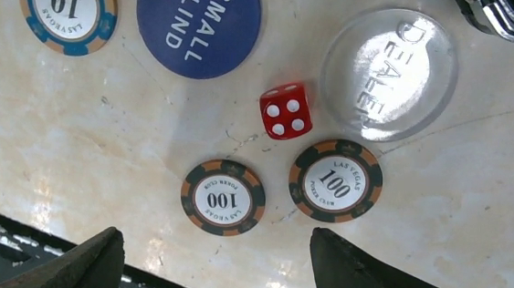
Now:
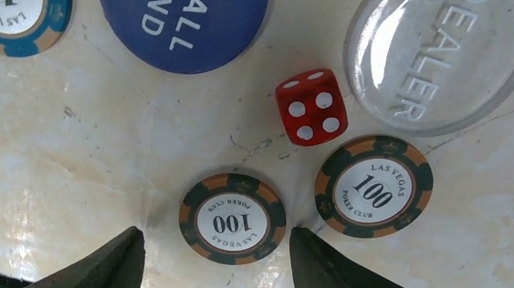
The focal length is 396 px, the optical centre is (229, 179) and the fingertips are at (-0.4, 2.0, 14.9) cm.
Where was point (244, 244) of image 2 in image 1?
[231, 219]
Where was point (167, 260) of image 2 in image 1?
[168, 227]
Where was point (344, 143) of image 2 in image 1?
[313, 143]
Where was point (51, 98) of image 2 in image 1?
[93, 89]
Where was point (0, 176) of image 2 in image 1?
[46, 146]
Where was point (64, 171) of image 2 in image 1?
[95, 147]
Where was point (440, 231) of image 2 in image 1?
[390, 223]
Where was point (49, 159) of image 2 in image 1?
[85, 135]
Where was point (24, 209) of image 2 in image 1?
[60, 174]
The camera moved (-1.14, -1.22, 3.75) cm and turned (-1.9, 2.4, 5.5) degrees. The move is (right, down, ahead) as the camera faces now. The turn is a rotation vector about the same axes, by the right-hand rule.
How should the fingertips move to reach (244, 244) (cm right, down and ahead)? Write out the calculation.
Match in image 1: (231, 219)
Lens distortion: small
With the camera's turn undone = (231, 219) rotated by (1.9, -2.4, -5.5) degrees = (218, 206)
Disparity in y = 206 − 244 = -38 px
Pixels from centre = 206 − 179 = 27 px
Depth = (focal length × move down − pixels from centre × move ahead) / disparity = (396 × (-1.22) − 27 × 3.75) / (-38) = (-483.12 − 101.25) / (-38) = -584.37 / (-38) = 15.4 cm
Right of the camera = (x − centre x) × depth / focal length = (244 − 229) × 15.4 / 396 = 0.6 cm
Down from the camera = (y − centre y) × depth / focal length = (244 − 179) × 15.4 / 396 = 2.5 cm
From the fingertips = (right, down, depth) − fingertips = (0.6, 2.5, 15.4) − (-0.4, 2.0, 14.9) = (1.0, 0.5, 0.5) cm
Between the fingers? yes
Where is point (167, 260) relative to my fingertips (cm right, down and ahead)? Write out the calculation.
Match in image 1: (168, 227)
Lens distortion: small
With the camera's turn undone = (168, 227) rotated by (1.9, -2.4, -5.5) degrees = (155, 220)
Disparity in y = 220 − 260 = -40 px
Pixels from centre = 220 − 179 = 41 px
Depth = (focal length × move down − pixels from centre × move ahead) / disparity = (396 × (-1.22) − 41 × 3.75) / (-40) = (-483.12 − 153.75) / (-40) = -636.87 / (-40) = 15.9 cm
Right of the camera = (x − centre x) × depth / focal length = (167 − 229) × 15.9 / 396 = -2.5 cm
Down from the camera = (y − centre y) × depth / focal length = (260 − 179) × 15.9 / 396 = 3.3 cm
From the fingertips = (right, down, depth) − fingertips = (-2.5, 3.3, 15.9) − (-0.4, 2.0, 14.9) = (-2.1, 1.3, 1.0) cm
Between the fingers? maybe
